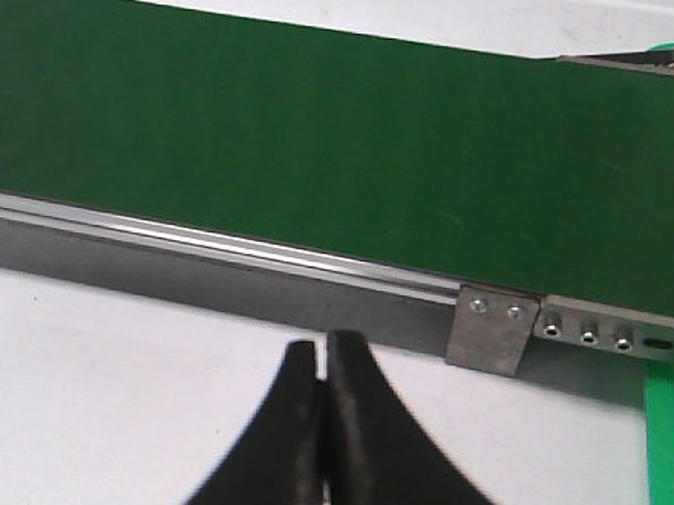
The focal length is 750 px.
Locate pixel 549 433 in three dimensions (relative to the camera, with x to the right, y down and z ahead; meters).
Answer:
(0.096, 0.082, 0.355)

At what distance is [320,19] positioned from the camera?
0.52m

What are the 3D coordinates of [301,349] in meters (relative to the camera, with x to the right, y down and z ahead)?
(-0.005, 0.014, 0.109)

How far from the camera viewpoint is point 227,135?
36.3 centimetres

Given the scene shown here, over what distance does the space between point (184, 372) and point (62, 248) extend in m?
0.09

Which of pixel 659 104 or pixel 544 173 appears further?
pixel 659 104

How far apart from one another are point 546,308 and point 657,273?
50mm

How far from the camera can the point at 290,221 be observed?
1.101 ft

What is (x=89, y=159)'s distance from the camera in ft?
1.16

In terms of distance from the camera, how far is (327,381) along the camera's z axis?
9.8 centimetres

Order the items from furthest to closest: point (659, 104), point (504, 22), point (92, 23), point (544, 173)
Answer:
point (504, 22) > point (92, 23) > point (659, 104) > point (544, 173)

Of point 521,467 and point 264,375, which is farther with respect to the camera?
point 264,375

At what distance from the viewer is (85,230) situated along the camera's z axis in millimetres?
345

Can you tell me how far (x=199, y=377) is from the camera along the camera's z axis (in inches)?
14.44

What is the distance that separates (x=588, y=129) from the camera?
0.37 m

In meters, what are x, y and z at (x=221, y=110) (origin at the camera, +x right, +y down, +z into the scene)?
(-0.058, -0.071, 0.372)

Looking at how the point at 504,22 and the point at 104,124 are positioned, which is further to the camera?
the point at 504,22

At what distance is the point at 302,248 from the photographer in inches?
12.94

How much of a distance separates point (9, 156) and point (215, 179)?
3.88 inches

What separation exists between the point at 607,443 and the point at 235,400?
0.17 metres

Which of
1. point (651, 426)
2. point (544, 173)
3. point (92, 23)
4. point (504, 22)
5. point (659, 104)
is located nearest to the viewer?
point (651, 426)

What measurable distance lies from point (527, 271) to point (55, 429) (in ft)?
0.73

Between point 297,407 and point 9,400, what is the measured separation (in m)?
0.31
